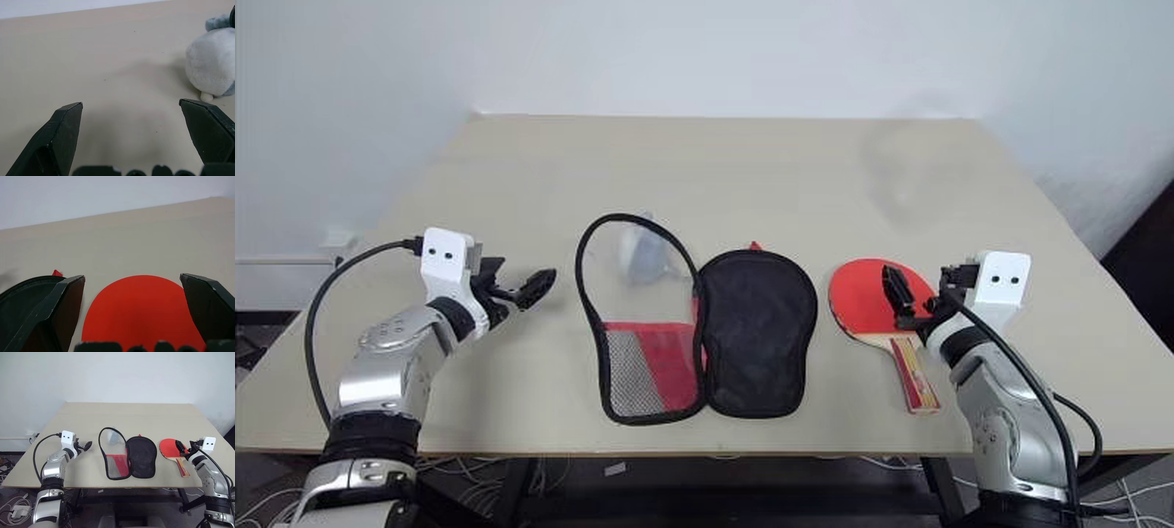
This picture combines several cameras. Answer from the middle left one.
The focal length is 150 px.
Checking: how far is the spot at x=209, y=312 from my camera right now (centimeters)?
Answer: Depth: 7.0 cm.
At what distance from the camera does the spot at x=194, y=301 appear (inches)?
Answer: Approximately 3.3 in.
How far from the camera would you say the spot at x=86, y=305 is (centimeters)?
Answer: Depth: 21.9 cm.
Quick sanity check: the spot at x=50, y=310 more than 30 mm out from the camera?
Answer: yes
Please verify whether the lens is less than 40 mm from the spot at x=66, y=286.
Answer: no
